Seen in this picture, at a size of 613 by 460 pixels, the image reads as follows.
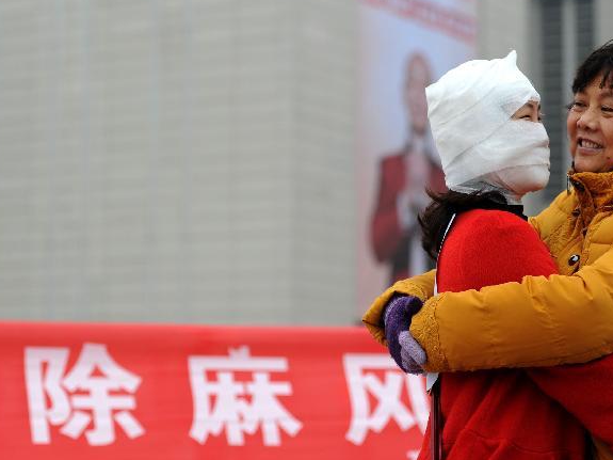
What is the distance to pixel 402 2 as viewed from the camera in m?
22.4

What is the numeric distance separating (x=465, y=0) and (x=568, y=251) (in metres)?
22.2

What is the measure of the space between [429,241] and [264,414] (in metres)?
3.56

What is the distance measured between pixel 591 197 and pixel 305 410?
12.4 ft

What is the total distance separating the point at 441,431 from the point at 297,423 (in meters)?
3.66

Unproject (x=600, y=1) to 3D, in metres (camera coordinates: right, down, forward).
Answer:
(6.52, -5.05, 27.98)

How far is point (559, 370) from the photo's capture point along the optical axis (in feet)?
7.95

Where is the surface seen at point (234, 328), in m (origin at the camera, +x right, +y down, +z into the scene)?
(-0.36, 0.49, 6.36)

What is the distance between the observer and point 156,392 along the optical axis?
6.13 metres

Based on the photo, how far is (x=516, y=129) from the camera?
266 cm

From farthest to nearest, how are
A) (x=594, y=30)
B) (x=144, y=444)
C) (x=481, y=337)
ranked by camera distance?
(x=594, y=30), (x=144, y=444), (x=481, y=337)

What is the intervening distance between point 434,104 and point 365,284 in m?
18.7

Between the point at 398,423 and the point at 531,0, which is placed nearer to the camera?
the point at 398,423

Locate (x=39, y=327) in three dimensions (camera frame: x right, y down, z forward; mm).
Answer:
(-1280, 466, 6118)

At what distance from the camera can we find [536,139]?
8.81ft

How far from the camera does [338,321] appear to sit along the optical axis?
21145 millimetres

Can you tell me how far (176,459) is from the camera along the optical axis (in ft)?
19.7

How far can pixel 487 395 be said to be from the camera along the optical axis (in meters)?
2.54

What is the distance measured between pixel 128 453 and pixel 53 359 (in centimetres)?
58

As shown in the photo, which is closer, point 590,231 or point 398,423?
point 590,231

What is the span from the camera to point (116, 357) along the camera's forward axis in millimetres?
6153

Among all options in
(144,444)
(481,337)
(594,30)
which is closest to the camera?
(481,337)

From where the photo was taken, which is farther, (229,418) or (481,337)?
(229,418)
